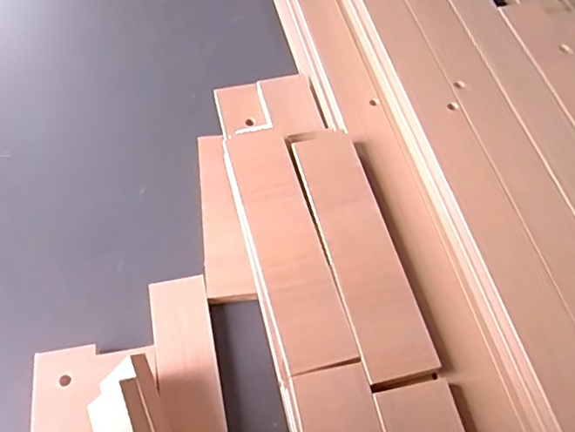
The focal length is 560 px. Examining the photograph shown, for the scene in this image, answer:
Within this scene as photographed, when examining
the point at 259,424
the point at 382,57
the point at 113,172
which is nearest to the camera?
the point at 259,424

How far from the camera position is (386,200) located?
558 mm

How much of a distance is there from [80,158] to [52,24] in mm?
231

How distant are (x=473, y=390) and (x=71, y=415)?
0.375 metres

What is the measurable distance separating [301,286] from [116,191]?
13.35 inches

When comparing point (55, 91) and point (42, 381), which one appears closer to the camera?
point (42, 381)

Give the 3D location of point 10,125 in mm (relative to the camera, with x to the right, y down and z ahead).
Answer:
(-374, -122, 760)

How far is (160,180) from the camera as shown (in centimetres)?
71.3

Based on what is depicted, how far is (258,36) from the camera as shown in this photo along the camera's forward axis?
33.38 inches

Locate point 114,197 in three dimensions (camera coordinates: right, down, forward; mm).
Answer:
(-217, -24, 709)

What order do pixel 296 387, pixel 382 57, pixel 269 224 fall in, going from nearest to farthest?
pixel 296 387 → pixel 269 224 → pixel 382 57

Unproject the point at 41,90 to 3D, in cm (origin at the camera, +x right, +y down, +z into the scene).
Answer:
(-34.0, -17.4, 77.8)

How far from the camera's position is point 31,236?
69.2cm

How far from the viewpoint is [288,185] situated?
535mm

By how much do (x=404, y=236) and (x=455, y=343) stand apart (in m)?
0.112

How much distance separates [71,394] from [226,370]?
15.3 centimetres

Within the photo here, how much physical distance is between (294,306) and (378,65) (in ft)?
1.032

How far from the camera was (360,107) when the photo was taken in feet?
2.018

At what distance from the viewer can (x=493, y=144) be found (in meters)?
0.640

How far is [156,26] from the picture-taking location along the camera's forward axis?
81.6 centimetres

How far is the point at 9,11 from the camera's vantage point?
2.832ft

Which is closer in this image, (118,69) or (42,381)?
(42,381)

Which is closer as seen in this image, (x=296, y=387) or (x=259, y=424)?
(x=296, y=387)
